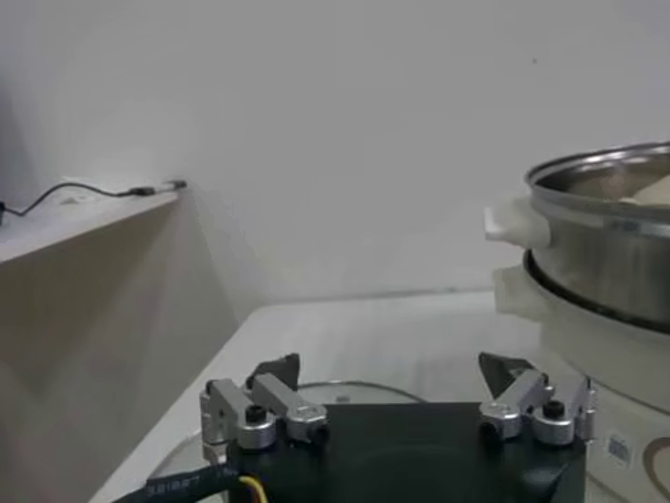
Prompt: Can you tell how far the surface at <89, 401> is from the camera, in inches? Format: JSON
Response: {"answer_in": 36.3}

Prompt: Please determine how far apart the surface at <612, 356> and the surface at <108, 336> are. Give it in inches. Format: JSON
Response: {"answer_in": 33.5}

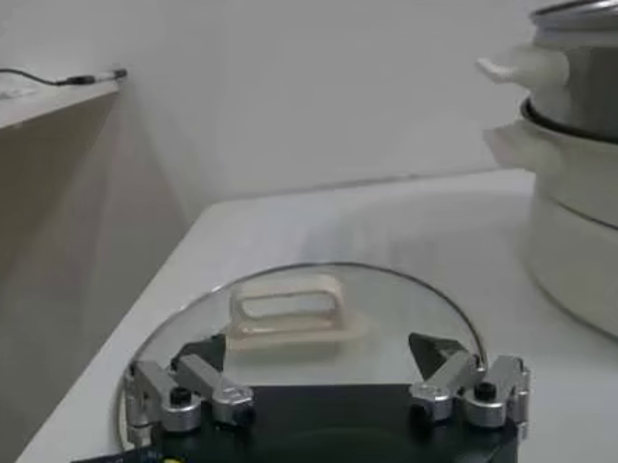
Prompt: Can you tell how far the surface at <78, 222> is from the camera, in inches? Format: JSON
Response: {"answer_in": 31.1}

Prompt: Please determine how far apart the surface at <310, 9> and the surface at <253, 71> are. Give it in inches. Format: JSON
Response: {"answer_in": 4.6}

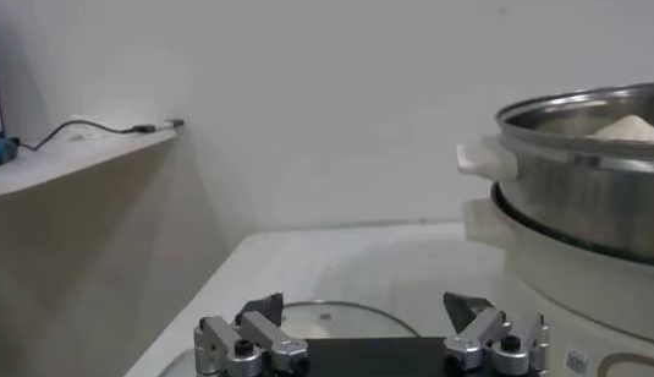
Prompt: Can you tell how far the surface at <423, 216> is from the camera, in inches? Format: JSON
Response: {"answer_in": 27.6}

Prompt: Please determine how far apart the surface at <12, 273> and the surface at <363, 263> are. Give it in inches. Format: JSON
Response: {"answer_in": 32.5}

